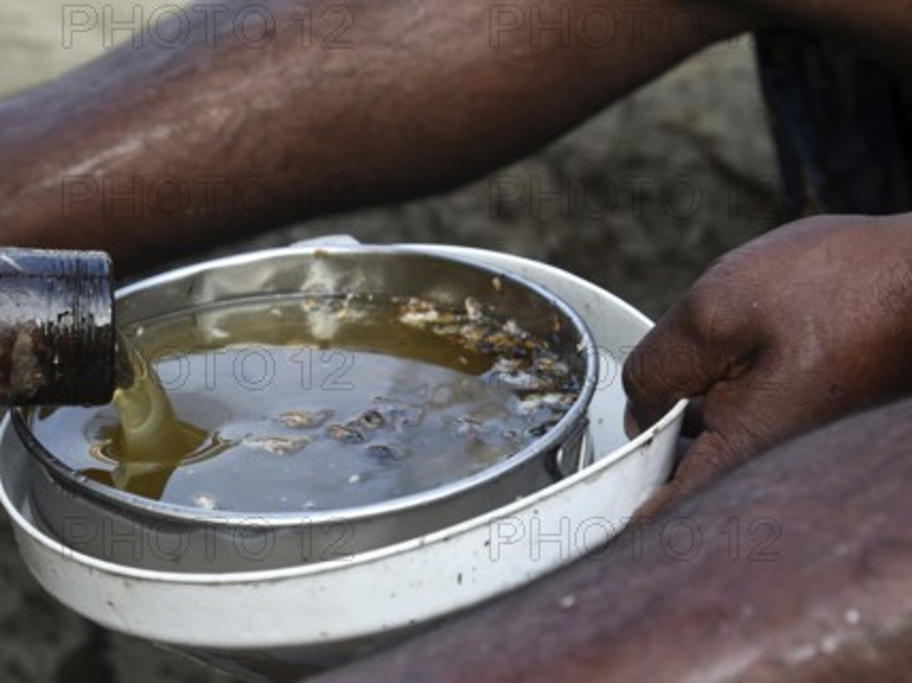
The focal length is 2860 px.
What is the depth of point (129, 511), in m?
1.041
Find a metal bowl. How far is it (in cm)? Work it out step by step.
Location: (312, 532)
Opposite edges: (35, 515), (586, 327)
Span in the image = sqrt((586 - 35)^2 + (515 - 327)^2) = 582 px
Physical span ≈ 21.6 cm
Distance = focal length * physical span / span in the image = 2860 * 21.6 / 582 = 106.1 cm
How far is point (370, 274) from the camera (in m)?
1.211
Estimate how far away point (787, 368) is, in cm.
111.3
